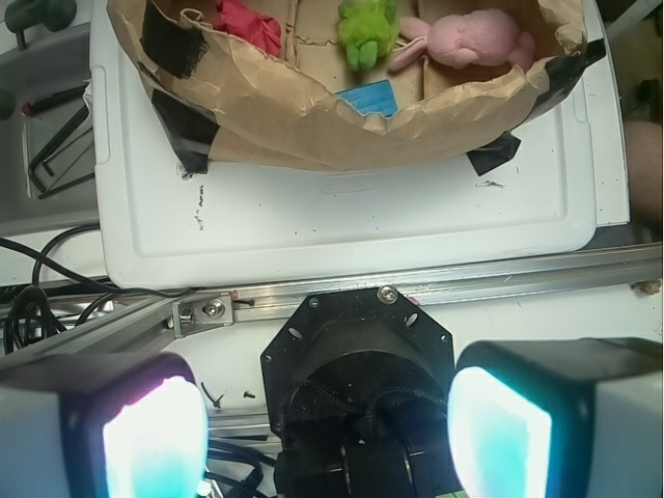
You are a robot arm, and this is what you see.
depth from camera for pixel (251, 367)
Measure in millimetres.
287 millimetres.
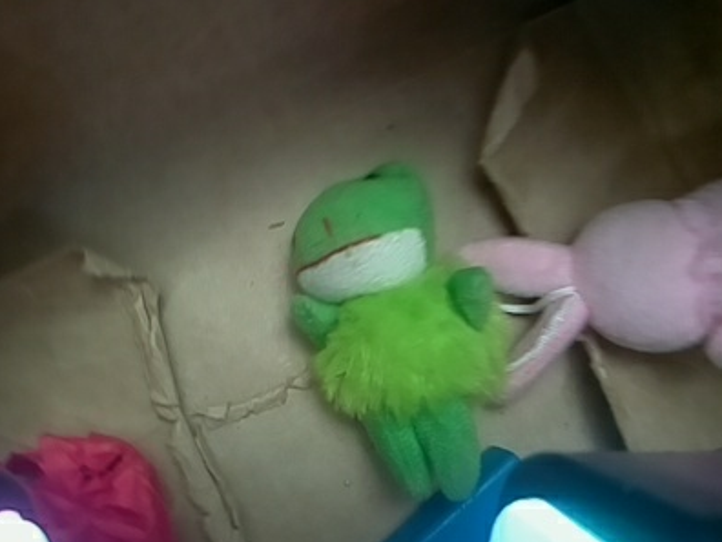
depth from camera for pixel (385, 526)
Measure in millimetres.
145 millimetres.
